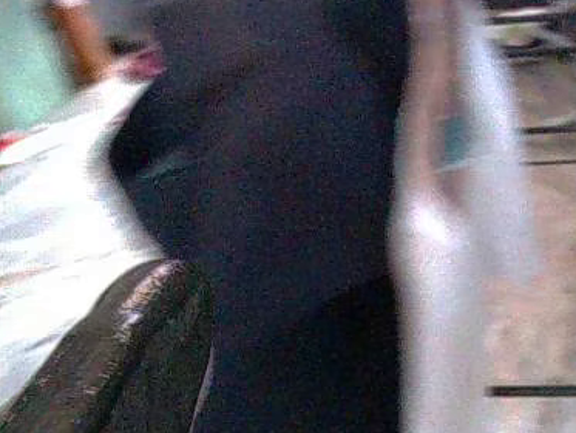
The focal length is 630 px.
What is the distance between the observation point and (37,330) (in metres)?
1.311

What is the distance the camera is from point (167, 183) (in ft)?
0.647

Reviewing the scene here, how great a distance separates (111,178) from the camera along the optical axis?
0.703 ft

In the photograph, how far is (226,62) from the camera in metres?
0.208

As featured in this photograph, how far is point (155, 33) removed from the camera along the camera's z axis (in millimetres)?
229

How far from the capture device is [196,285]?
0.315 ft

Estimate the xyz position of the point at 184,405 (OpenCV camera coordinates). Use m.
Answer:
(-0.014, 0.027, 0.090)

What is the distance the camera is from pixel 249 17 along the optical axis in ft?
0.708

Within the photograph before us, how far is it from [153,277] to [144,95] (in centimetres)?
15.2

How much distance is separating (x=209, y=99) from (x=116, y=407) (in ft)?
0.493

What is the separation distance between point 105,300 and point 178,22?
0.519ft

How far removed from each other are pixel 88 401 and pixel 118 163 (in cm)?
16.2

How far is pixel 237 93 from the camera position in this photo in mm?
199

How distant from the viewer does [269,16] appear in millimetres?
215

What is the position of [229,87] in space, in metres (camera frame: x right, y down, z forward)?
(-0.017, -0.040, 0.204)

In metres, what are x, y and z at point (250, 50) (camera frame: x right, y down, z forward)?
(-0.011, -0.052, 0.207)
